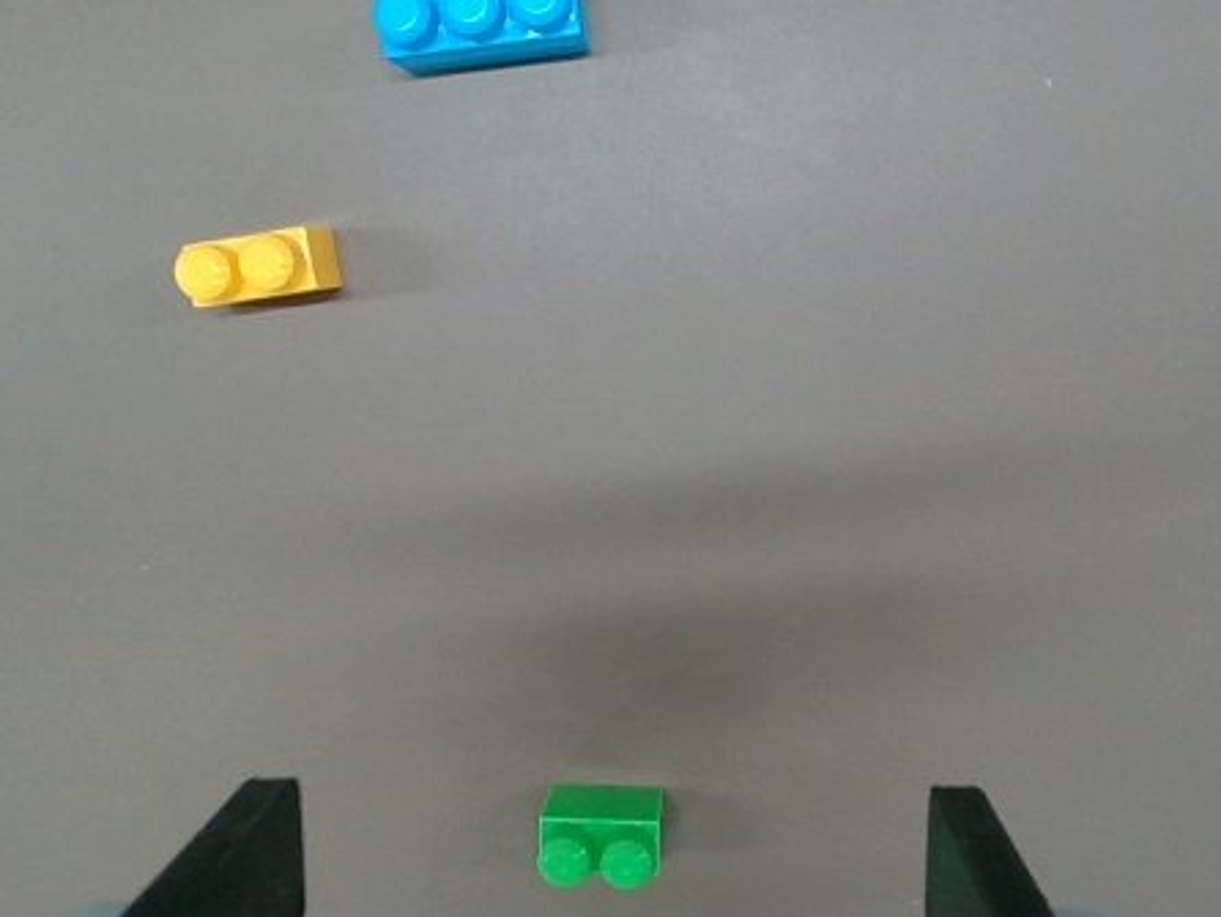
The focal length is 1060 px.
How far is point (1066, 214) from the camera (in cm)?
53.2
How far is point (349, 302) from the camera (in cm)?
54.8
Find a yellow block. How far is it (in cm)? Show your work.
Pixel: (275, 264)
Endpoints: (176, 281), (335, 254)
Span in the image = √((335 − 176)² + (281 − 254)²) = 161 px
Real span ≈ 7.4 cm
Distance from the camera = focal length × real span ÷ span in the image = 1060 × 7.4 ÷ 161 = 48.7 cm
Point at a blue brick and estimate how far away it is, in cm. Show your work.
Pixel: (469, 23)
Endpoints: (381, 32), (584, 6)
Span in the image = √((584 − 381)² + (32 − 6)²) = 205 px
Real span ≈ 9.3 cm
Distance from the camera = focal length × real span ÷ span in the image = 1060 × 9.3 ÷ 205 = 48.1 cm
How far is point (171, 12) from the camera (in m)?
0.530
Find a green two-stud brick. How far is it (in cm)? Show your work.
Pixel: (598, 830)
Endpoints: (539, 833), (660, 839)
Span in the image = √((660 − 539)² + (839 − 833)²) = 121 px
Real span ≈ 6.1 cm
Distance from the camera = focal length × real span ÷ span in the image = 1060 × 6.1 ÷ 121 = 53.4 cm
